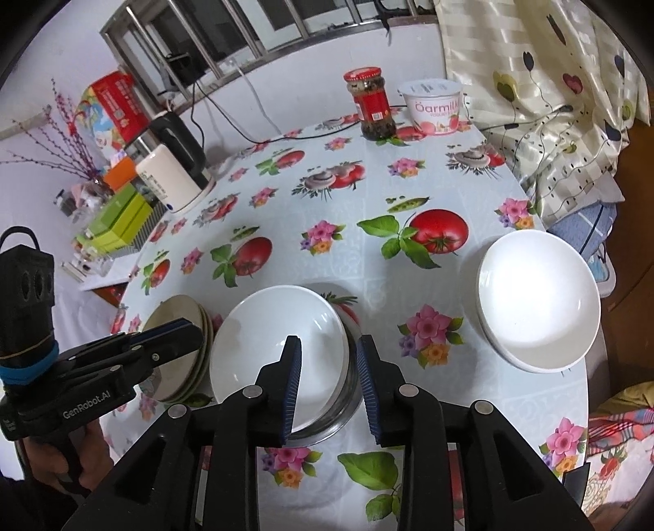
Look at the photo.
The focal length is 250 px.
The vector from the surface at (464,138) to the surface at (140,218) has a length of 81.7 cm.
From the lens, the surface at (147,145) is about 39.6 cm away.
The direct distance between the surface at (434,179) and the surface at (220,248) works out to 34.2 cm.
